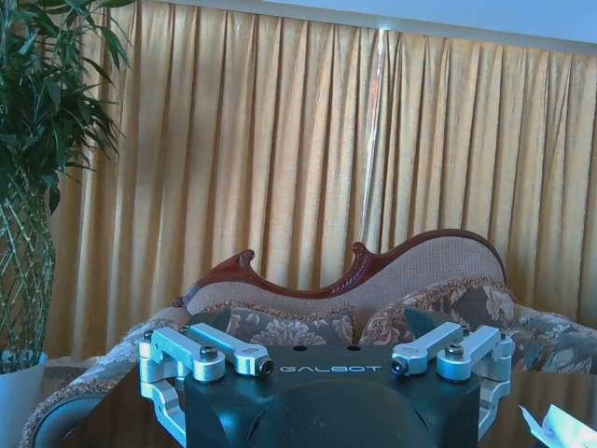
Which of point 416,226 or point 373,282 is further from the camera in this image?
point 416,226

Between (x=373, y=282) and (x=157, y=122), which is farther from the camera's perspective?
(x=157, y=122)

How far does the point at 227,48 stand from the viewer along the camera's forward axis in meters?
2.326

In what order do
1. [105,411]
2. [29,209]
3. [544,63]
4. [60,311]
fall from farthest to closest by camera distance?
[544,63] → [60,311] → [29,209] → [105,411]

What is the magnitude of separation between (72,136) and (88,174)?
0.590 m

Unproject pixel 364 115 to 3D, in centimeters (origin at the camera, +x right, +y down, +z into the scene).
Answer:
(42.2, -74.3, 240.3)

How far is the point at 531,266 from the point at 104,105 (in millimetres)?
2999

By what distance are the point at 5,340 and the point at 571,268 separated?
3.372 metres

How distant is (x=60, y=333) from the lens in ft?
7.494

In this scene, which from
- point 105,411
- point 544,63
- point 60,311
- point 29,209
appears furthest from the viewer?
point 544,63

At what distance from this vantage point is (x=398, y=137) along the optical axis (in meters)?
2.463

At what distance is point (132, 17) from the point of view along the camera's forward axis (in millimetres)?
2265

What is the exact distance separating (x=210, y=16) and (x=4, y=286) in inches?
74.52

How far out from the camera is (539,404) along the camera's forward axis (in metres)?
0.556

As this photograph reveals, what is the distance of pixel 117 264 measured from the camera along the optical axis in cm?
228.7

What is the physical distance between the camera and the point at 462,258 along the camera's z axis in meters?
1.867

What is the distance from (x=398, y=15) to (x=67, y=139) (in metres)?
1.922

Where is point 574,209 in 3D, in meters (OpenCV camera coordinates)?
(1.934, -0.135, 2.566)

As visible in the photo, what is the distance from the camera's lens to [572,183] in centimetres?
257.1

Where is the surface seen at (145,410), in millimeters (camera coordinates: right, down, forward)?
(-198, 232, 466)

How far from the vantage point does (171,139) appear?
7.605ft

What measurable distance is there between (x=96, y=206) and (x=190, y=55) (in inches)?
44.11

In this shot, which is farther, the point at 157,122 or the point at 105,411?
the point at 157,122
